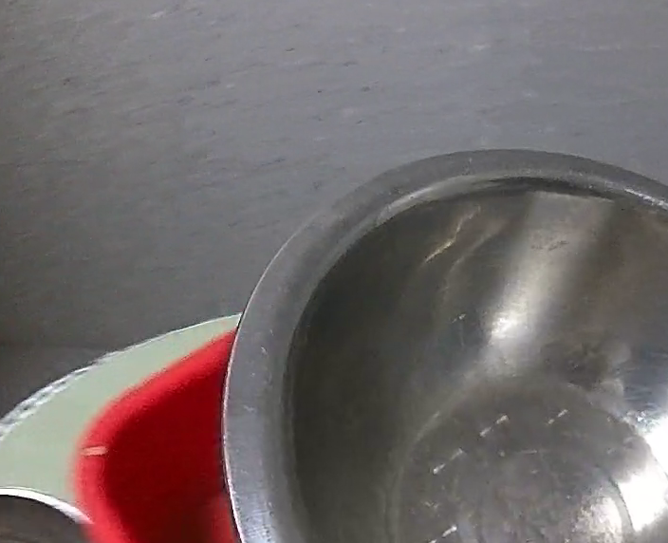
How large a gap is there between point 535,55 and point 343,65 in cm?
34.9

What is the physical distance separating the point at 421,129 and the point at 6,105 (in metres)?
0.84

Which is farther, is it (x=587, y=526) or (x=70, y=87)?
(x=70, y=87)

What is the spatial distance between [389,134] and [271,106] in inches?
9.10

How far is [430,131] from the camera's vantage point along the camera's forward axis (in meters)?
1.12

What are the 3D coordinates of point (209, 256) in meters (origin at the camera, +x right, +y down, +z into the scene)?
(-0.282, -0.041, 1.315)

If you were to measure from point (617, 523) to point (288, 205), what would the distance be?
3.737ft

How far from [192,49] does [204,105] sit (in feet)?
0.39

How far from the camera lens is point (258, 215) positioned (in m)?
1.25

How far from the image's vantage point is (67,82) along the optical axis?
1027 mm

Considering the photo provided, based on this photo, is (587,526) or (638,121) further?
(638,121)

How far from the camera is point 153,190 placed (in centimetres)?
119.6

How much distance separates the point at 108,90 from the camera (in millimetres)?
1049

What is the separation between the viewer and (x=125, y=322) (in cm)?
143.9

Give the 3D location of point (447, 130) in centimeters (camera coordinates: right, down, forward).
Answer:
(21.4, -28.4, 111.6)

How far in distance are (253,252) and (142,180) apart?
0.983 feet

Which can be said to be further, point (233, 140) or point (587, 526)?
point (233, 140)

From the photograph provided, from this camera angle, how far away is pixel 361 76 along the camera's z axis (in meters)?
1.05

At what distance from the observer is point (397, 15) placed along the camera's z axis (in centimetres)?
97.0

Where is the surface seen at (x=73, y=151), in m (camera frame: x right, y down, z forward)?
(-0.538, -0.276, 1.125)

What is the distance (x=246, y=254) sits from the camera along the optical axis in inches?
51.75
